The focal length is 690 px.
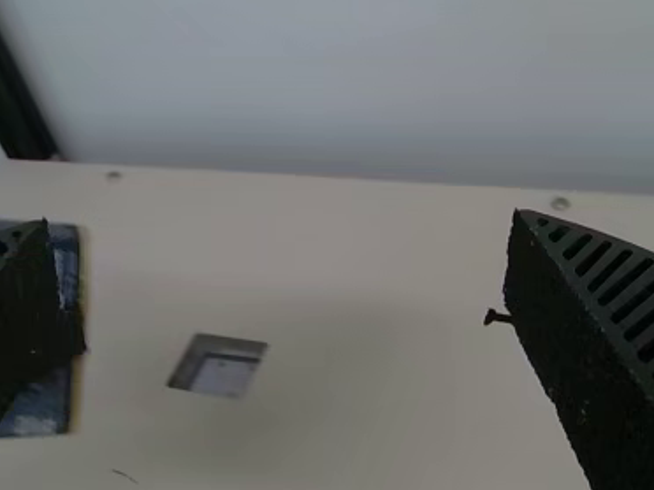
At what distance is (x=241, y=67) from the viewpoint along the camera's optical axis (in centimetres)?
65.2

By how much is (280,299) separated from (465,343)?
149 millimetres

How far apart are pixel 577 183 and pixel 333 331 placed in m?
0.272

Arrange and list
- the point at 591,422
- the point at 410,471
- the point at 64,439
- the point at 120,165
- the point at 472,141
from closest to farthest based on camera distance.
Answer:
the point at 591,422
the point at 410,471
the point at 64,439
the point at 472,141
the point at 120,165

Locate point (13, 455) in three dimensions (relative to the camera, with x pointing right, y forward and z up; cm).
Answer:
(-21.6, 47.2, -14.5)

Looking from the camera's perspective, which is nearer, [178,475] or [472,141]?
[178,475]

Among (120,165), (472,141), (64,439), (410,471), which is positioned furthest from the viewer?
(120,165)

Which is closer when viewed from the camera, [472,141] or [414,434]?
[414,434]

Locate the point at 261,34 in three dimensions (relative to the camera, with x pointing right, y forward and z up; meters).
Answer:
(-0.059, 0.621, 0.190)

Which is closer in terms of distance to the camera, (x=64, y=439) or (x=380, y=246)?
(x=64, y=439)

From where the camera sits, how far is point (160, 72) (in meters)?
0.685

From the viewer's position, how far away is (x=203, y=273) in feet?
1.911

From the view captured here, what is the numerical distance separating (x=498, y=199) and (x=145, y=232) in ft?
1.047

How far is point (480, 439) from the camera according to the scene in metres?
0.420

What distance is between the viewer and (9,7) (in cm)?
68.5

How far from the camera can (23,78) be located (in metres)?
0.743

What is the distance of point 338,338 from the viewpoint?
502 millimetres

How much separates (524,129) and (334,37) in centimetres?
18.3

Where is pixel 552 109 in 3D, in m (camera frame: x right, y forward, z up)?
(0.191, 0.583, 0.115)

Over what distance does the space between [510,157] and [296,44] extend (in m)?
0.217

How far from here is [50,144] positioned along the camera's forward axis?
79.2cm

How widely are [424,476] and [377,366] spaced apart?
3.52 inches

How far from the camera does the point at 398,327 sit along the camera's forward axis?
0.499 metres
